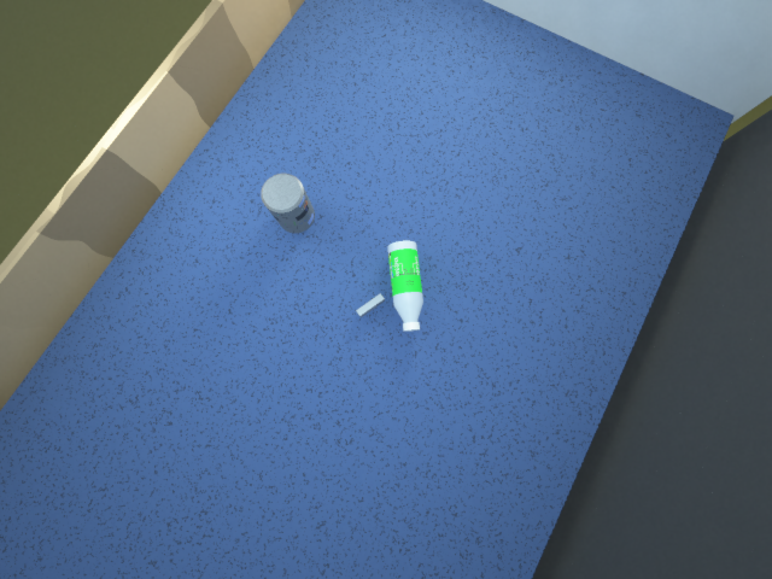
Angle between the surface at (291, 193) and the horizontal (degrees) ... 0
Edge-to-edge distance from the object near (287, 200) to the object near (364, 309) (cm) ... 19.2
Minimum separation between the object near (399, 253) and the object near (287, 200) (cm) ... 15.9
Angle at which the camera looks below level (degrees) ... 79
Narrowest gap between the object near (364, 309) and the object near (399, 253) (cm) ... 1.5
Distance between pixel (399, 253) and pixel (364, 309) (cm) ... 12.0
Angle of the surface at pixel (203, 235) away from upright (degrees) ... 90
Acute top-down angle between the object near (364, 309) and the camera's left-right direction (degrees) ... 36
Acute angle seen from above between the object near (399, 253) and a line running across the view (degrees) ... 84
